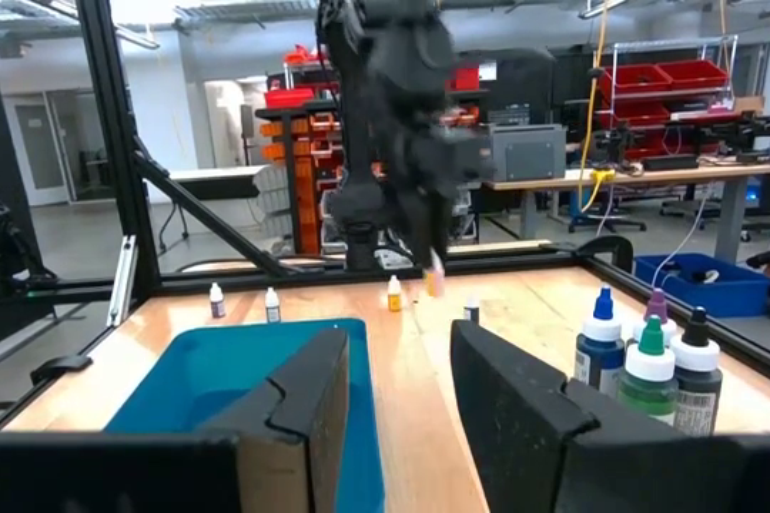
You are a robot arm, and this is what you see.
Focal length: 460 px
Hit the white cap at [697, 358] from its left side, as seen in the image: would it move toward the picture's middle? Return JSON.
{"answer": "no"}

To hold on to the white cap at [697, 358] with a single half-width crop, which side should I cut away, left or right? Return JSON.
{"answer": "left"}

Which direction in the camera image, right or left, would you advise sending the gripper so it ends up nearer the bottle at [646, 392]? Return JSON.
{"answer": "right"}

